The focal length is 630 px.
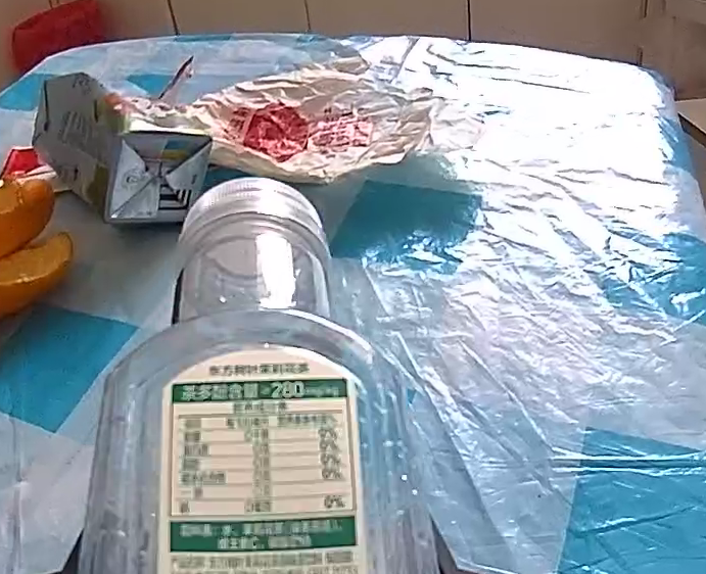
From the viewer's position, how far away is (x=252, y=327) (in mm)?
111

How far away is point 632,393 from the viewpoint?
0.623 ft

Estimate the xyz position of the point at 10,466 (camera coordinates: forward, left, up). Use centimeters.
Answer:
(18.5, 11.6, -5.9)

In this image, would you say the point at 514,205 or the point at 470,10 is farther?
the point at 470,10

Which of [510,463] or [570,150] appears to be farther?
[570,150]

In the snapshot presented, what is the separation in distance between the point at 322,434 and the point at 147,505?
28mm

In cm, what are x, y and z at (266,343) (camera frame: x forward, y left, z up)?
(10.7, 1.5, -1.0)

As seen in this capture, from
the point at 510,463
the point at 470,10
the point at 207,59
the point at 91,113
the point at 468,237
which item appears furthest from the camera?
the point at 470,10

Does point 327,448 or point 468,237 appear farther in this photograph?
point 468,237

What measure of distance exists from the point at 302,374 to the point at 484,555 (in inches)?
3.47

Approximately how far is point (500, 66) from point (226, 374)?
0.34 meters

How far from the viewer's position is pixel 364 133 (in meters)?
0.32

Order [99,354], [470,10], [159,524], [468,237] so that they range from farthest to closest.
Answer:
[470,10] → [468,237] → [99,354] → [159,524]

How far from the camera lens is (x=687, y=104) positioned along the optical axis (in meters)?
0.71

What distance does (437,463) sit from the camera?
0.18 meters

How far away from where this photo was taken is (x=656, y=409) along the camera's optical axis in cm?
18.4

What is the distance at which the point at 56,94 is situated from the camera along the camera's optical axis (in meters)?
0.31

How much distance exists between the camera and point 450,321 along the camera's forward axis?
0.22 metres

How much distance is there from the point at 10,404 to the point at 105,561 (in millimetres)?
157

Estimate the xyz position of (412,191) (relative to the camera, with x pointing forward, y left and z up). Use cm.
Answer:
(28.5, -2.7, 4.4)

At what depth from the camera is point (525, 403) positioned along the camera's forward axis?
7.55 inches

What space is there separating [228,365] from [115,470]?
0.083 ft

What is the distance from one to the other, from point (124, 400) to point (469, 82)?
0.33 m
